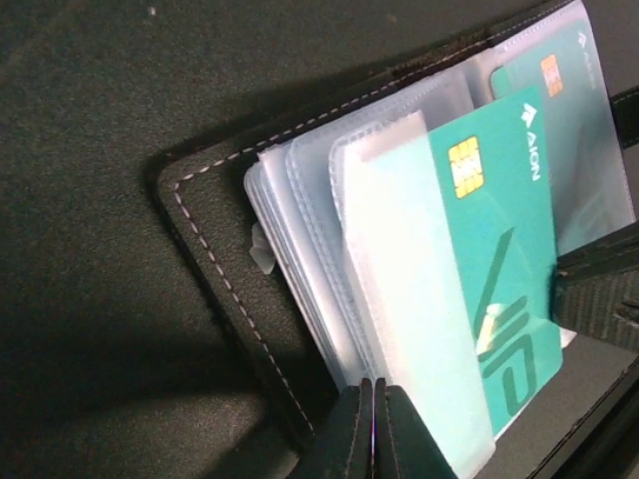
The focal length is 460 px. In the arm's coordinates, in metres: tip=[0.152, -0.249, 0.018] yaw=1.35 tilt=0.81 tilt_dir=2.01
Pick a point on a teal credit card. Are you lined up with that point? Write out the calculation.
Teal credit card: pixel (488, 152)
Spot straight below the gripper: (341, 396)
Gap right in the picture ~ 0.023 m
Gap up in the picture ~ 0.055 m
Picture right, in the arm's axes = (cos(yaw), sin(yaw)) = (cos(1.35), sin(1.35)) = (0.219, 0.976)
Picture up, in the arm's axes = (-sin(yaw), cos(yaw)) = (-0.976, 0.219)
Move = gap right * picture right + gap up * picture up = 0.023 * (0.219, 0.976) + 0.055 * (-0.976, 0.219) = (-0.049, 0.034) m
Target = tip + move = (0.152, -0.249) + (-0.049, 0.034) = (0.103, -0.215) m
Distance to move = sqrt((-0.049)**2 + 0.034**2) = 0.060 m
Lined up (within 0.02 m)? 0.060 >= 0.02, so no
